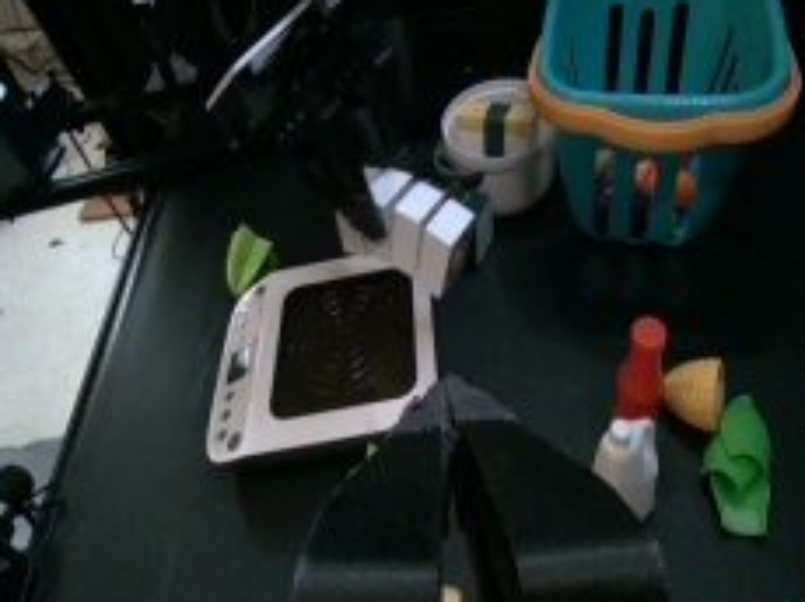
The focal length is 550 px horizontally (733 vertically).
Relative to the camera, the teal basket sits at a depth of 0.56 m.
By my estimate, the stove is 0.40 m from the camera.
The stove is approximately 0.17 m in width.
